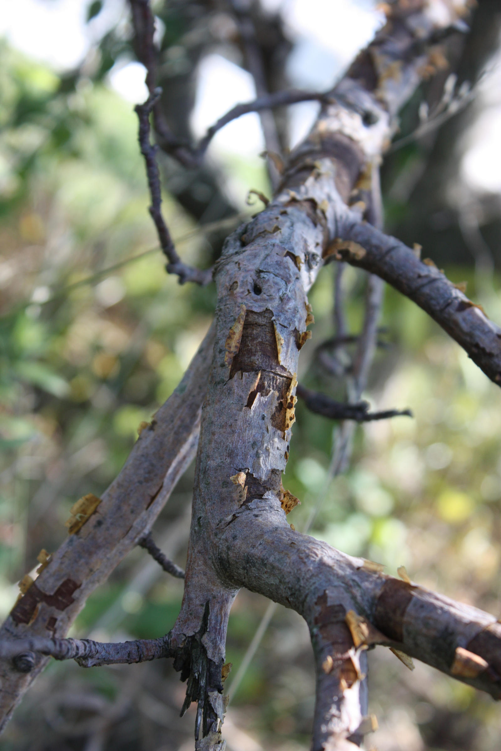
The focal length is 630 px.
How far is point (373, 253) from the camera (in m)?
0.252
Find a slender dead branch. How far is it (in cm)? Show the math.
Position in the image: (157, 200)
Endpoints: (137, 105), (184, 282)
Span in pixels = √((184 - 137)² + (282 - 105)²) = 183 px
Actual span ≈ 7.6 cm
Depth = focal length × actual span / span in pixels = 630 × 7.6 / 183 = 26.2 cm
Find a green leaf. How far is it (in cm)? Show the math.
Position in the image: (43, 378)
Endpoints: (16, 363), (68, 392)
Span in pixels = √((68 - 16)² + (392 - 363)²) = 60 px
Actual span ≈ 4.6 cm
Depth = focal length × actual span / span in pixels = 630 × 4.6 / 60 = 48.3 cm
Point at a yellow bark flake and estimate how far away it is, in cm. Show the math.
Position in the image: (234, 337)
Endpoints: (226, 364), (244, 305)
Span in pixels = √((244 - 226)² + (364 - 305)²) = 62 px
Actual span ≈ 2.1 cm
Depth = focal length × actual span / span in pixels = 630 × 2.1 / 62 = 21.3 cm
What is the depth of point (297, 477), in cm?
49.5
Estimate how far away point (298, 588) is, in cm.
16.4
